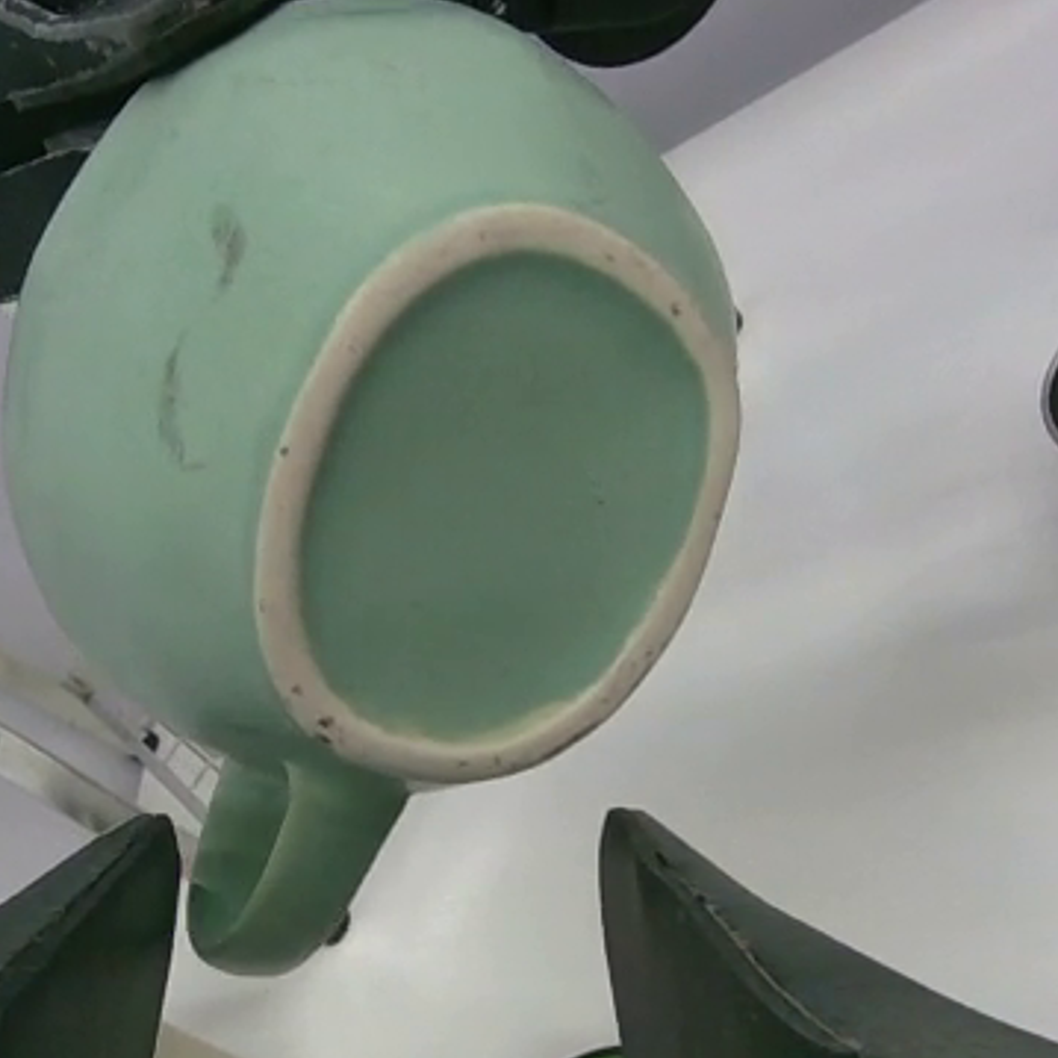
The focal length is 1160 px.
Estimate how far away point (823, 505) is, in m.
0.519
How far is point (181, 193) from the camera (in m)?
0.102
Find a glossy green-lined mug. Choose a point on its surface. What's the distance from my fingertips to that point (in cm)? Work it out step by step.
Where the fingertips would meet: pixel (385, 845), depth ≈ 14.9 cm
Glossy green-lined mug: pixel (372, 417), depth ≈ 8.8 cm
Ahead = object depth − fingertip depth = 8.8 − 14.9 = -6.1 cm
Right of the fingertips ≈ -0.1 cm
Down from the fingertips ≈ -4.0 cm
Total distance = √(ahead² + right² + down²) = √((-6.1)² + (-0.1)² + (-4.0)²) = 7.3 cm
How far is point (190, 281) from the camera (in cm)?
9.8
